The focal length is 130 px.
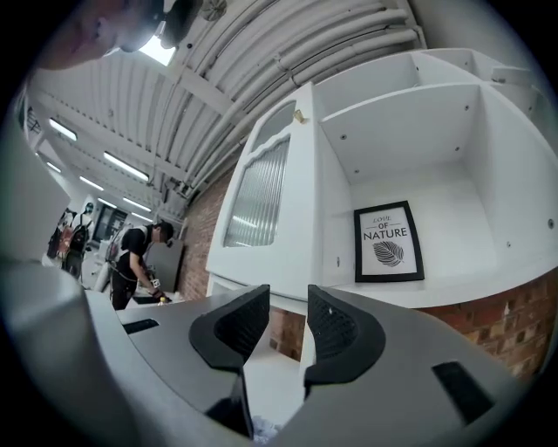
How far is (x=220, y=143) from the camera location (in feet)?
4.50

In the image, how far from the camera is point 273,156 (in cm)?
27.8

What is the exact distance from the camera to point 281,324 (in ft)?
1.45

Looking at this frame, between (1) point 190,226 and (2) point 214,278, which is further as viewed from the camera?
(1) point 190,226

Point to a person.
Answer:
(134, 254)

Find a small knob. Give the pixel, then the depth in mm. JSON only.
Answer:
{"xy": [300, 114], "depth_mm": 234}

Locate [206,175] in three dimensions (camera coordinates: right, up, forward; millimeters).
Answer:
(-1178, 710, 1790)

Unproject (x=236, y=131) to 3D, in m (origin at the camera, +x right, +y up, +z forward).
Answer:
(-0.467, 0.904, 1.134)

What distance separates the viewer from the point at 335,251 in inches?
6.90

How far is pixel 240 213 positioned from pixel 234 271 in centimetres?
12.6

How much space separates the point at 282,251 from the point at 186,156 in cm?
281.0

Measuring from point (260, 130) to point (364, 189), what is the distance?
431 millimetres

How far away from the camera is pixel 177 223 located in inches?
90.92

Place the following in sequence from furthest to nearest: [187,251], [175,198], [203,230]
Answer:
[175,198] > [187,251] > [203,230]

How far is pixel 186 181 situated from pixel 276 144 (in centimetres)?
244.1

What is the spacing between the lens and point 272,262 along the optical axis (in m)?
0.16

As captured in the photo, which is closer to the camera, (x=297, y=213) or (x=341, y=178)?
(x=297, y=213)

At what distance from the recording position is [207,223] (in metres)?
1.44

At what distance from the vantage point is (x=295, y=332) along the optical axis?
1.292ft
